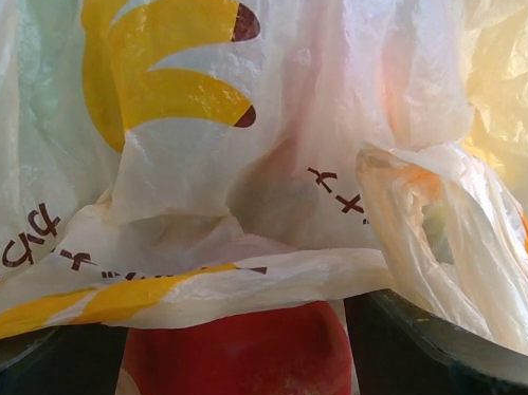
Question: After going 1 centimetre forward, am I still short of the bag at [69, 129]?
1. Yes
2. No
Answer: 1

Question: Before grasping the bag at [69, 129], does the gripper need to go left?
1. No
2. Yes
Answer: 2

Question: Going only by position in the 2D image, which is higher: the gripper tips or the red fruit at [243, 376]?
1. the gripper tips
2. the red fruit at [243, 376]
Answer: 1

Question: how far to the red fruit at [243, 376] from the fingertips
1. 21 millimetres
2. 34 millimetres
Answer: 2

